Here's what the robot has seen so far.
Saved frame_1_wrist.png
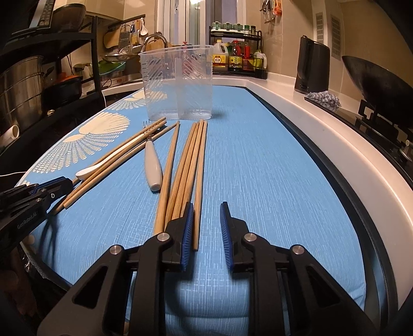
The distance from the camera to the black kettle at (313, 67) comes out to 39.7 cm.
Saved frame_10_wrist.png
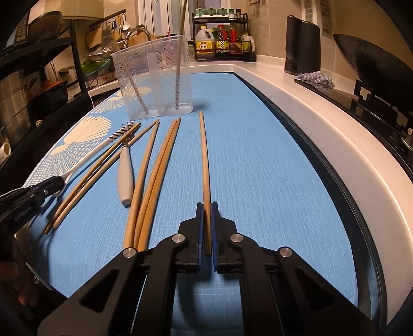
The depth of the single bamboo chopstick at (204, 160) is 17.6 cm.
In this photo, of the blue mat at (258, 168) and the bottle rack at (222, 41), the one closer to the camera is the blue mat.
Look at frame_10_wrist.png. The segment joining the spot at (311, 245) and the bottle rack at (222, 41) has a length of 118.2 cm.
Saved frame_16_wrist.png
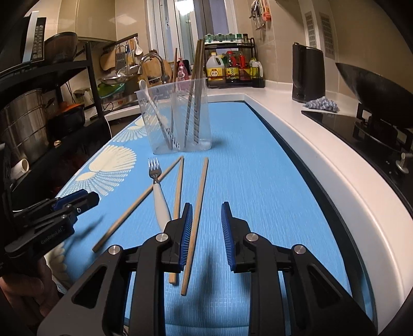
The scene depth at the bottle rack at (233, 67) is 96.2 cm.
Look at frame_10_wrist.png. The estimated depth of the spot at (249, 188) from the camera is 14.5 cm.
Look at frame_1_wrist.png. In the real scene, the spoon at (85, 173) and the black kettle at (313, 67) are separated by 71.2 cm, point to point.
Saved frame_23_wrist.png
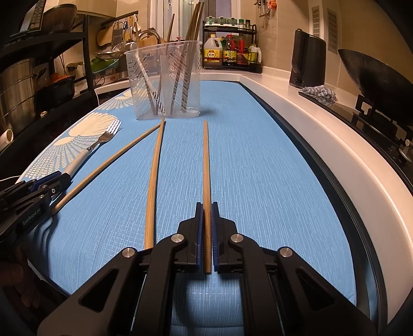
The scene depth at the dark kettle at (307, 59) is 38.1 cm.
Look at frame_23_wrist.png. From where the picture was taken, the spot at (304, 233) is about 10.8 cm away.
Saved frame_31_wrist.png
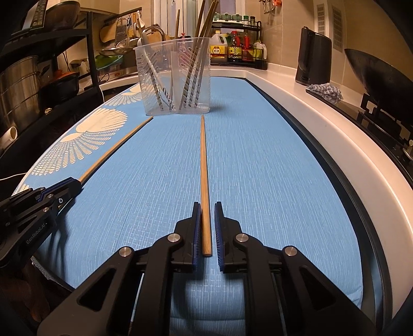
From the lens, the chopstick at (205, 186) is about 15.0 cm away.
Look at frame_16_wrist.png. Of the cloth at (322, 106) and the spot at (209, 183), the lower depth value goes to the spot at (209, 183).
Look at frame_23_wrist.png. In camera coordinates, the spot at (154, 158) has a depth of 18.4 cm.
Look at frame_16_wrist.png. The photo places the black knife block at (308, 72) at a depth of 41.5 cm.
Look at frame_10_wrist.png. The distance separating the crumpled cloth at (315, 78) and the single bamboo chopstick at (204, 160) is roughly 49.8 cm.
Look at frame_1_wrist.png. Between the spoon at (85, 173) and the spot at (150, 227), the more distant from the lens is the spoon at (85, 173).
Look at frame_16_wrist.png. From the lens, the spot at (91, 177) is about 29.2 cm away.
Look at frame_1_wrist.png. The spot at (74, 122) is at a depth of 65.4 cm.
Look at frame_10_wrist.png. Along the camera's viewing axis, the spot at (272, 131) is 22.5 cm out.
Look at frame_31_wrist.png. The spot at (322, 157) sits 17.7 cm from the camera.
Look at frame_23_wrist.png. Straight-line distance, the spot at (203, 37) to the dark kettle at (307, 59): 86.3 cm.
